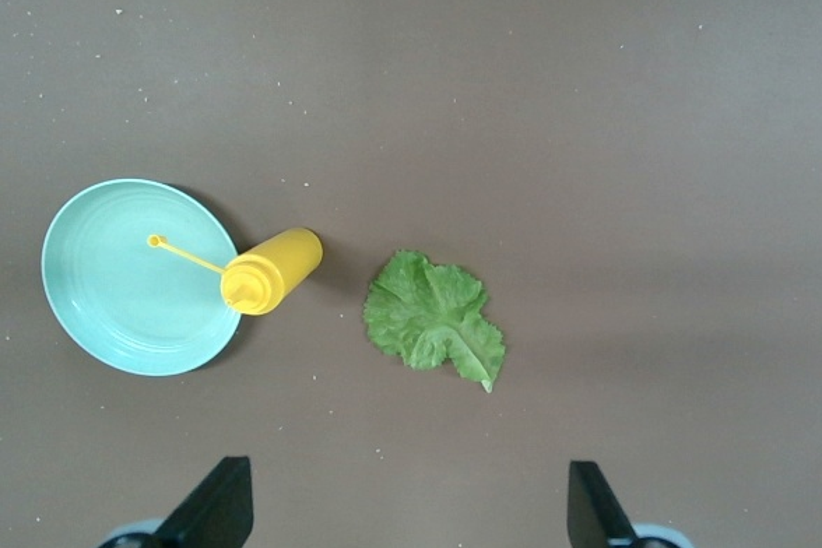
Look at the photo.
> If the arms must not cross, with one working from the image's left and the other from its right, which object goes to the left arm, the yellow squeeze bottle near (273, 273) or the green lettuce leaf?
the yellow squeeze bottle
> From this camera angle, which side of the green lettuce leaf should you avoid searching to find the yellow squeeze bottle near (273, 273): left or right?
right
